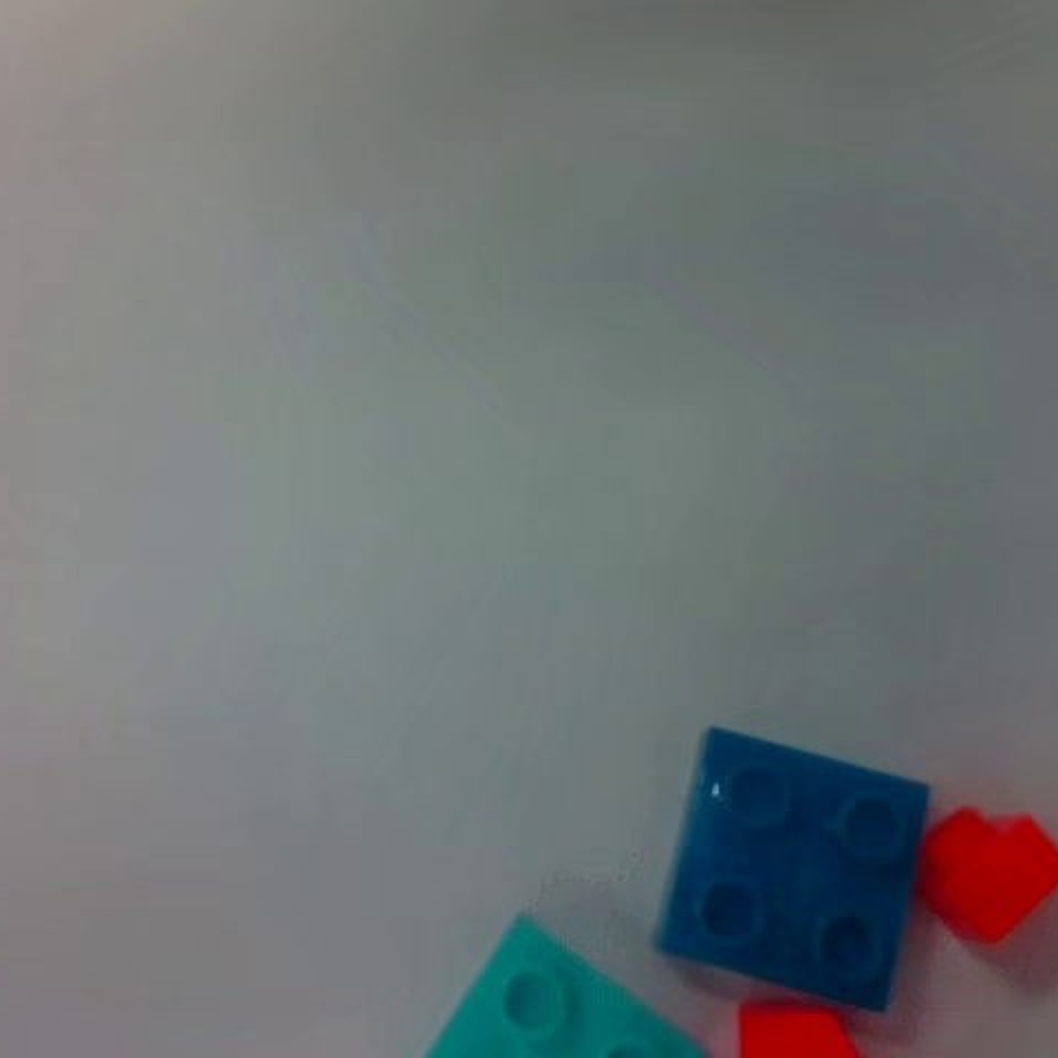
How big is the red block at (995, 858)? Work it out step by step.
Physical size ≈ 1.8 cm
Opposite edges: (936, 913), (1035, 822)
Size in the image = sqrt((1035 - 936)^2 + (913 - 822)^2) = 134 px
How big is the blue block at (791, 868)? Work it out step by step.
Physical size ≈ 3.1 cm
Opposite edges: (679, 842), (911, 896)
Size in the image = sqrt((911 - 679)^2 + (896 - 842)^2) = 238 px
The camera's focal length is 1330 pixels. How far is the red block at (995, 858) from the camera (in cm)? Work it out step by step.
Distance = focal length * physical size / size in the image = 1330 * 1.8 / 134 = 17.9 cm
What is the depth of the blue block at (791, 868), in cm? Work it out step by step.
Distance = focal length * physical size / size in the image = 1330 * 3.1 / 238 = 17.3 cm
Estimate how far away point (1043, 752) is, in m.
0.195
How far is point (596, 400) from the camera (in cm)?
21.0
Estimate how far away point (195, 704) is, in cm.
19.8
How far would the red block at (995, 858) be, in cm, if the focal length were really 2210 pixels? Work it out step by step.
Distance = focal length * physical size / size in the image = 2210 * 1.8 / 134 = 29.7 cm
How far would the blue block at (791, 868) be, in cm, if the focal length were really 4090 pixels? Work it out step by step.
Distance = focal length * physical size / size in the image = 4090 * 3.1 / 238 = 53.3 cm
